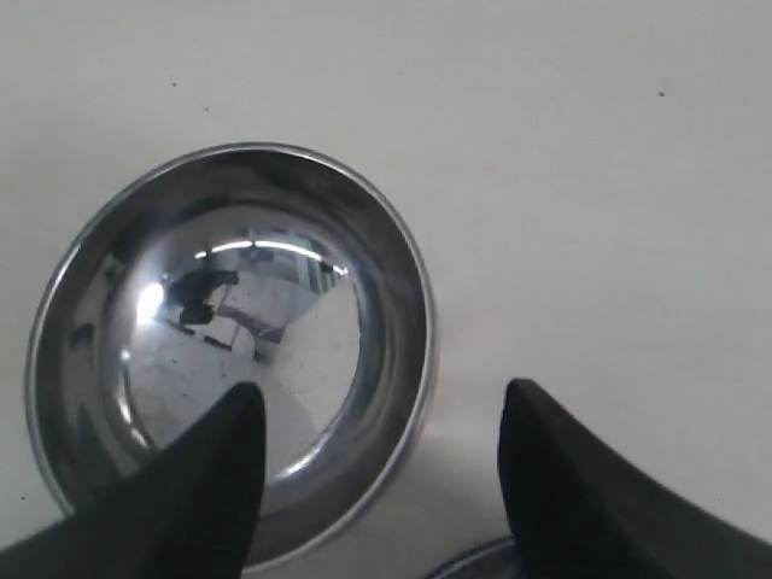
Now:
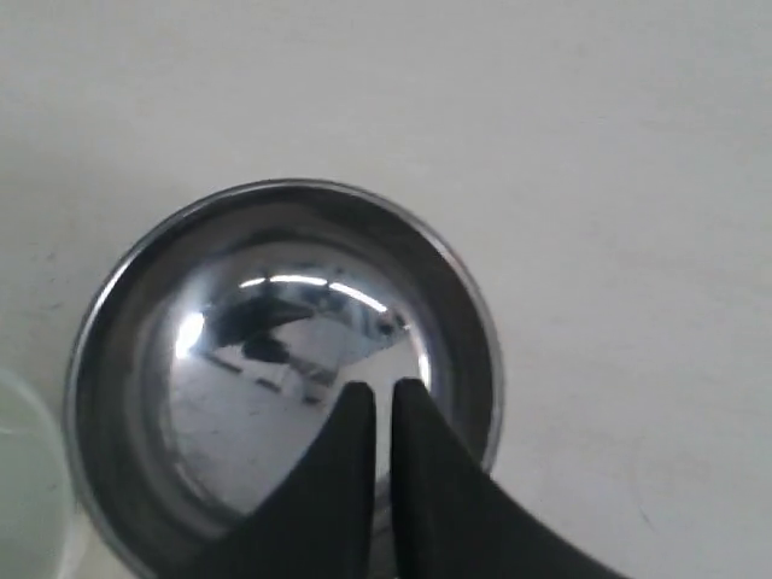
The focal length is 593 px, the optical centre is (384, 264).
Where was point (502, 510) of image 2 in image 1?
on the gripper
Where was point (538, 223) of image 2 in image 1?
out of view
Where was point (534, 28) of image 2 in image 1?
[750, 142]
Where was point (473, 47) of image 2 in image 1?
[666, 175]
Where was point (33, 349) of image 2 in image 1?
out of view
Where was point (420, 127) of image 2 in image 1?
[609, 298]
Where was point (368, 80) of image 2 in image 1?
[527, 230]
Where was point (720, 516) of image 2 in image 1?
out of view
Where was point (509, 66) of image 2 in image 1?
[723, 202]
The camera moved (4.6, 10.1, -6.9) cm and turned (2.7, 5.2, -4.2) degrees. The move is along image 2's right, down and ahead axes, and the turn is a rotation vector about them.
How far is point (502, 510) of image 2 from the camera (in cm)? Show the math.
Same point in image 1: it moves with the camera, so can't triangulate
Depth ≈ 7.4 cm
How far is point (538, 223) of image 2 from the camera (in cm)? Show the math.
Same point in image 1: out of view, so can't triangulate
Depth ≈ 27.9 cm
